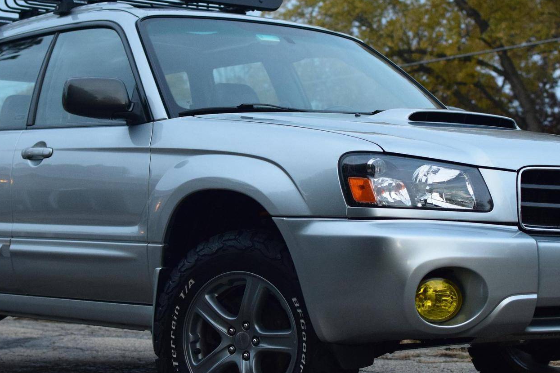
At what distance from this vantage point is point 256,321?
416cm

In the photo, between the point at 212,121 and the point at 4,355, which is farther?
the point at 4,355

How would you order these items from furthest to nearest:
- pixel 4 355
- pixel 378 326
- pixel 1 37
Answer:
1. pixel 4 355
2. pixel 1 37
3. pixel 378 326

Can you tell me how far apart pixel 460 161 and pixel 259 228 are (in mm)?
875

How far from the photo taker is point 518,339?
3.95 metres

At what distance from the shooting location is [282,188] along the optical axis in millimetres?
3995

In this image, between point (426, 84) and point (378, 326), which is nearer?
point (378, 326)

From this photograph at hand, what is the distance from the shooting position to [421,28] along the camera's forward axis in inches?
1211

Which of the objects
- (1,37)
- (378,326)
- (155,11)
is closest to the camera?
(378,326)

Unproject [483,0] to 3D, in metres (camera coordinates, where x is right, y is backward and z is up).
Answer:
(5.71, -30.22, 5.22)

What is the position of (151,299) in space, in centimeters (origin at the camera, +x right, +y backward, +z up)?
(-56, -469, -49)

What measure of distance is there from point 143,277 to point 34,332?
5.25 m

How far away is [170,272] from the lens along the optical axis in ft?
14.9

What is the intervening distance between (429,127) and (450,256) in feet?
2.59

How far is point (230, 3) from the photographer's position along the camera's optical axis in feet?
20.5

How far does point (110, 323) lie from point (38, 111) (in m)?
1.29

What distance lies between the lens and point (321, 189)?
3.88m

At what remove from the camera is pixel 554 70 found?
3477 centimetres

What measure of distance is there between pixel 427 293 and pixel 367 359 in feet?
1.26

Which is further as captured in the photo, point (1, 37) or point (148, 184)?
point (1, 37)

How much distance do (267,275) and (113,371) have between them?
304 cm

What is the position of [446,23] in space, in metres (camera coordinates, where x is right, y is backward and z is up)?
(4.78, -30.81, 4.67)

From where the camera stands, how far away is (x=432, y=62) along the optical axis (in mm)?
29844
